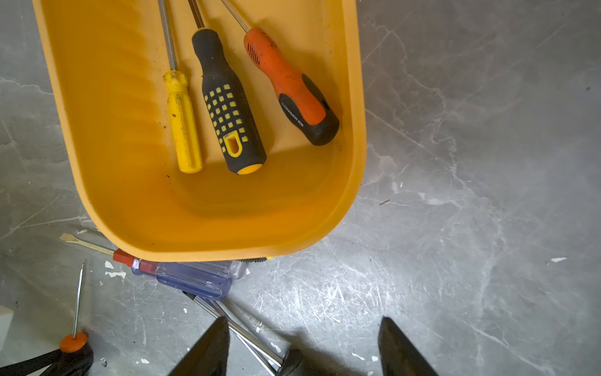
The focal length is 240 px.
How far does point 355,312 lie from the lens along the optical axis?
0.623ft

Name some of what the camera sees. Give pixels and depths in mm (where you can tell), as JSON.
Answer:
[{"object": "orange-yellow plastic storage box", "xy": [210, 244], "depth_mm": 138}, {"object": "red collar", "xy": [123, 257]}]

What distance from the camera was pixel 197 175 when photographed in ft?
0.64

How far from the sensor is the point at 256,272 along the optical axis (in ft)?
0.66

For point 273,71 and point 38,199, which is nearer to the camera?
point 273,71

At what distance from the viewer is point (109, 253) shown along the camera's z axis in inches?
8.64

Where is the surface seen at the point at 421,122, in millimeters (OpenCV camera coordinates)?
(82, -41, 165)

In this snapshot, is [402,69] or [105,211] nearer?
[105,211]

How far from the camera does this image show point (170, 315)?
0.22 meters

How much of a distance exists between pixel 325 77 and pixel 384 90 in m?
0.04

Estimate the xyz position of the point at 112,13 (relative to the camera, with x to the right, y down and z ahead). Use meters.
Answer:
(-0.129, -0.111, 0.163)

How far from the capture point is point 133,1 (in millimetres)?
178

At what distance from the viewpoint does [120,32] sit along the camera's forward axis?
6.57 inches

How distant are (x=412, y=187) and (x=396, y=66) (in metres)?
0.08

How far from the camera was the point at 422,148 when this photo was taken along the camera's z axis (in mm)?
167

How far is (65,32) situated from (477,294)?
1.005 ft

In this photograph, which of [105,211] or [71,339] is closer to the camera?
[105,211]

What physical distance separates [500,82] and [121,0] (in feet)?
0.86
